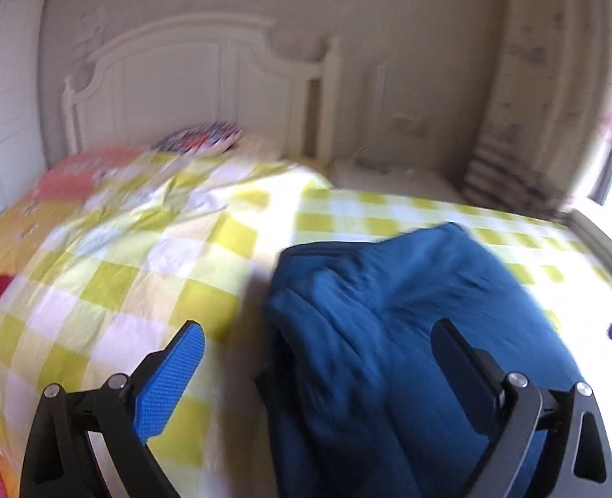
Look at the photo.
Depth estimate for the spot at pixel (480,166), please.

0.925 m

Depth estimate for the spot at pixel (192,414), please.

0.167 m

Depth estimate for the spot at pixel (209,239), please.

0.301 m

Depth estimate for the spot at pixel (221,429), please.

0.169 m

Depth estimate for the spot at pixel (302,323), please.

0.178 m

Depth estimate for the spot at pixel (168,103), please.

1.030 m

